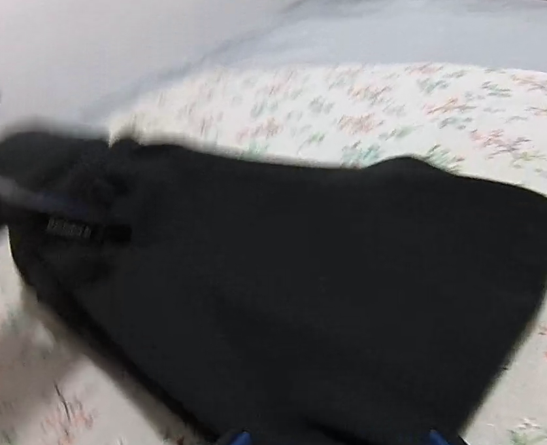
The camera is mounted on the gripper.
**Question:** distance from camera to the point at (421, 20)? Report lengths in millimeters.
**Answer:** The depth is 977 mm.

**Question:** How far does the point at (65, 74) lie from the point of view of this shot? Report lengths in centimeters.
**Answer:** Maybe 140.0 cm.

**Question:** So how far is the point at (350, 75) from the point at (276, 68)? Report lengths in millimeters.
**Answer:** Close to 175 mm.

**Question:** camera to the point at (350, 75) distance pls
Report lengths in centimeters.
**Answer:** It's 69.8 cm away.

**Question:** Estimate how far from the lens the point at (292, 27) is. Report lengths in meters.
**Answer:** 1.133 m from the camera.

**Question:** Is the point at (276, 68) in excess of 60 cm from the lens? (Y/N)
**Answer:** Y

